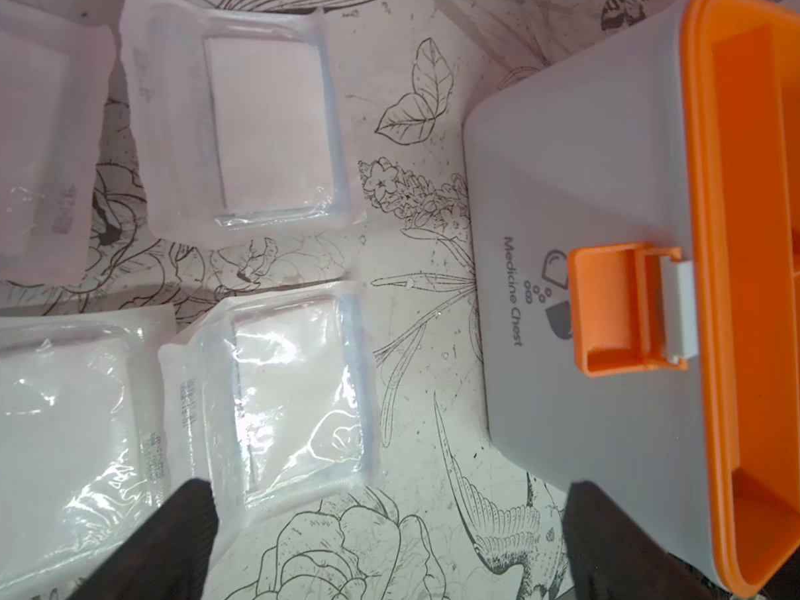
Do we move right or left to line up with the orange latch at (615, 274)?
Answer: That's right.
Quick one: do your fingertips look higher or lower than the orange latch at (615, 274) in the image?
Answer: The fingertips are lower in the image.
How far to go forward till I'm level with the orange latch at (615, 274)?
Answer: Around 9cm to go.
